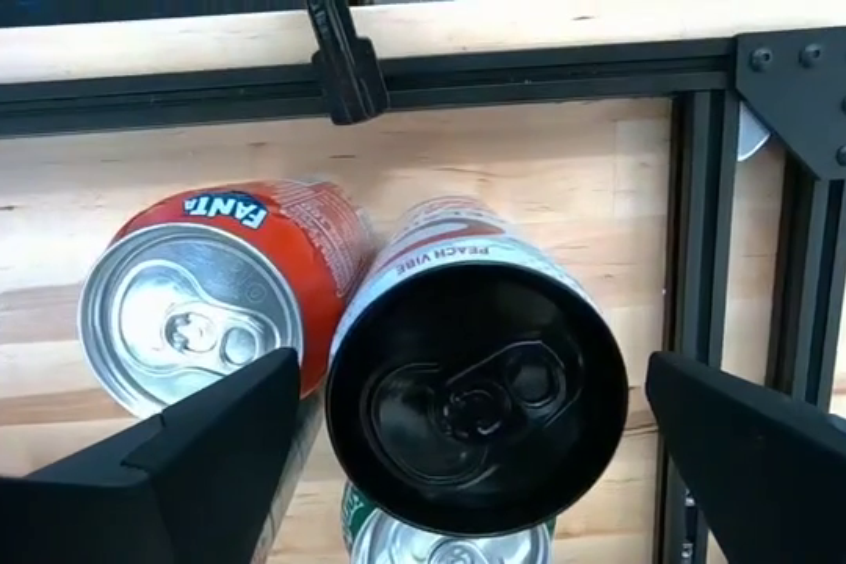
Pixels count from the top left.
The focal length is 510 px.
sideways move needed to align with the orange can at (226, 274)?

6.0 centimeters left.

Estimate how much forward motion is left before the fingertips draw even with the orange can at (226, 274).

About 1.5 centimeters along the axis.

